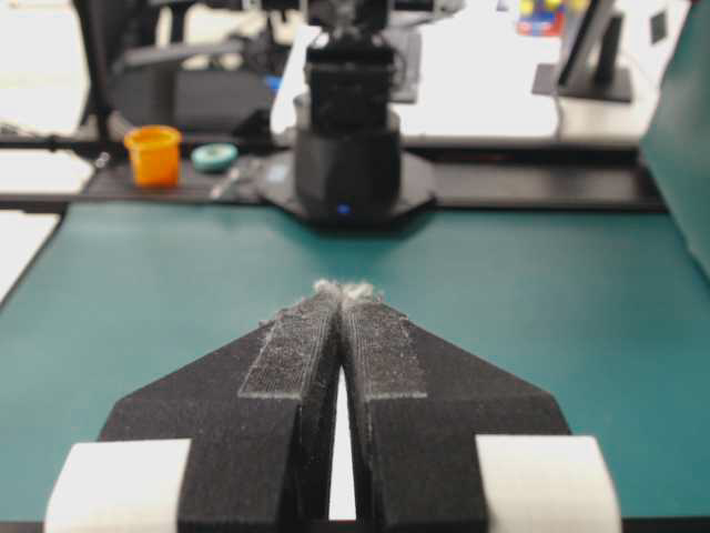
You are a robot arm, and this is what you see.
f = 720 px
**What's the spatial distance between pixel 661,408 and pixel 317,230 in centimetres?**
About 39.2 cm.

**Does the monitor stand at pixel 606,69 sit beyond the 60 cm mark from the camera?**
Yes.

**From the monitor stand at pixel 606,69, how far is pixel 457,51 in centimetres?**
About 29.2 cm.

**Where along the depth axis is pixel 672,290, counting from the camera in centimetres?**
About 71.4 cm.

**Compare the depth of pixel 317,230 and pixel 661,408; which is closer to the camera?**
Pixel 661,408.

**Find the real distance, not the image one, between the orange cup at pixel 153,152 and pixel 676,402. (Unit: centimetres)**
About 61.2 cm.

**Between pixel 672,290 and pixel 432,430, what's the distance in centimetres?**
About 70.4 cm.

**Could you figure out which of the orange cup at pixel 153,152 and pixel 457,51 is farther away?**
Pixel 457,51.

